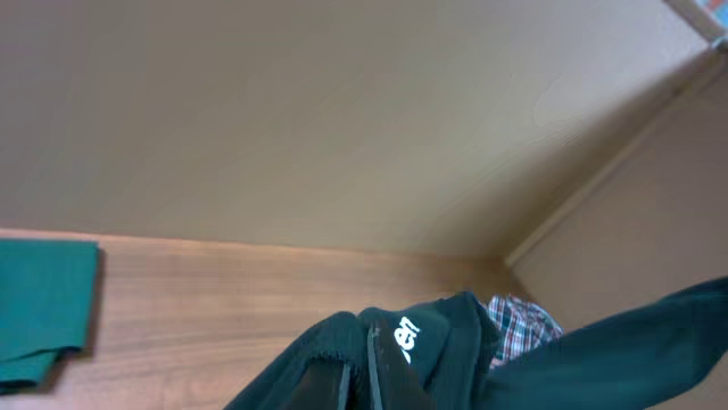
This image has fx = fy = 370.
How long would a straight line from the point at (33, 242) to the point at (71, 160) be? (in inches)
6.1
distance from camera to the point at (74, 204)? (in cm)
61.7
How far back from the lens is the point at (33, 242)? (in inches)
23.2
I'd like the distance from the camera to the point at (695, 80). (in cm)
83.4
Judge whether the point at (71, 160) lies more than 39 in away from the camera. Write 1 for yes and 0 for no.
0
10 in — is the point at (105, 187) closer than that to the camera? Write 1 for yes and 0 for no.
0
